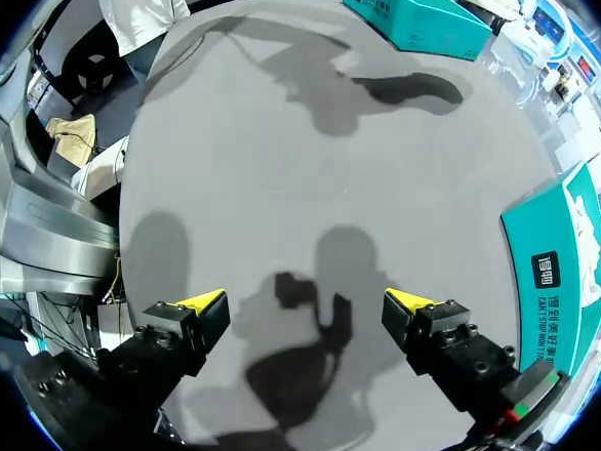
Where along the depth axis is the point at <292, 285>, counting from the camera? Answer: 24.3 cm
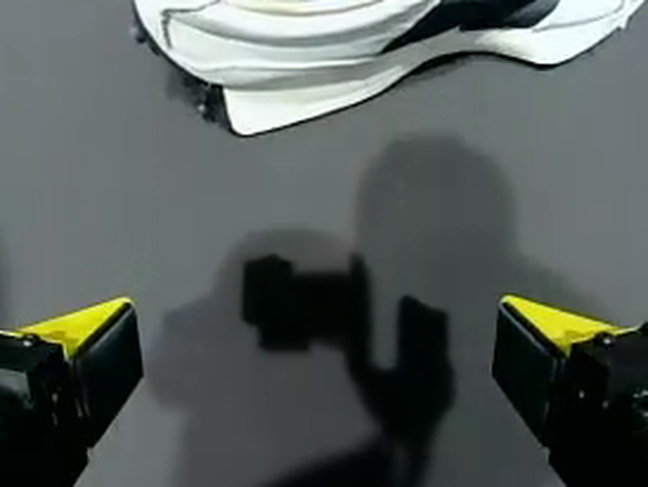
Where along the depth axis is the point at <478, 306>, counting from the camera? Answer: 22.2 cm
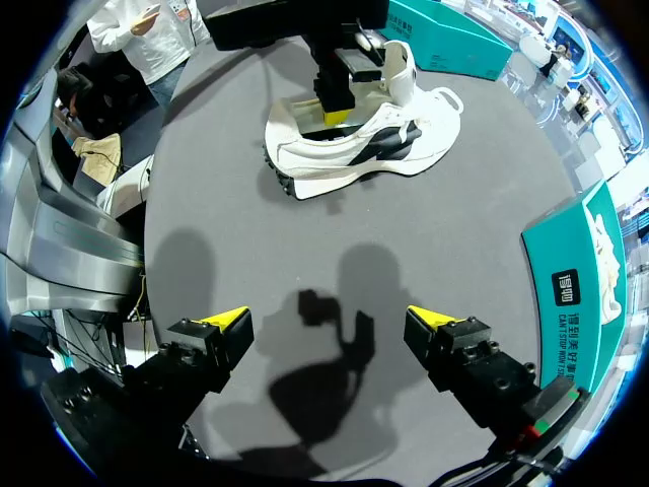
Where along the depth axis is the point at <258, 374>, counting from the camera? Answer: 21.4 cm
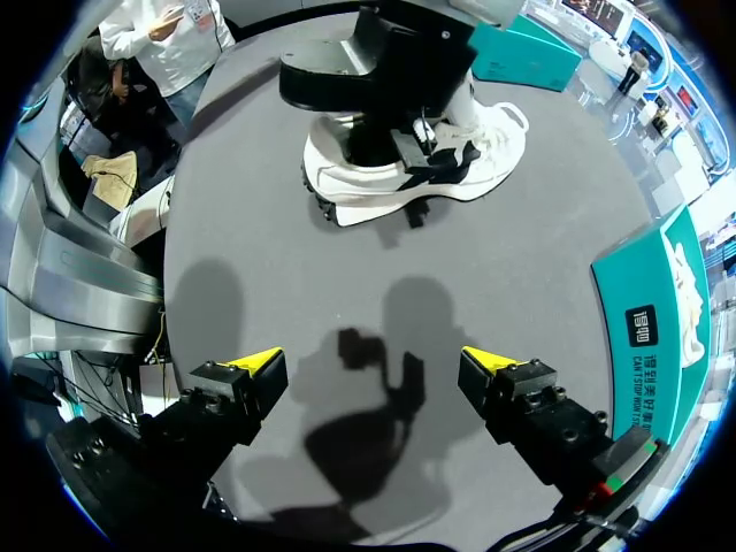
Where along the depth axis is the point at <297, 360>, counting from the camera? Answer: 23.5 cm
